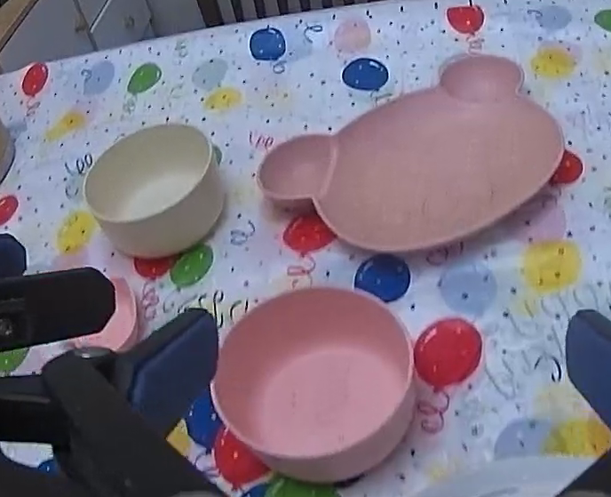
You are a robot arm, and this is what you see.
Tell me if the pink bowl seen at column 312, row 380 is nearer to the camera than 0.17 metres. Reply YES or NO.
NO

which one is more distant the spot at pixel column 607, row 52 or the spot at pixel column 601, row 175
spot at pixel column 607, row 52

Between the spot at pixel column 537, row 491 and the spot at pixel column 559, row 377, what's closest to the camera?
spot at pixel column 537, row 491

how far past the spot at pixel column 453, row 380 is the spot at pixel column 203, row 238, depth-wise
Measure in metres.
0.130

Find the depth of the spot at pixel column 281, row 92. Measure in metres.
0.638

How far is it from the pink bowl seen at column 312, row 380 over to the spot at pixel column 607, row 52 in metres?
0.424

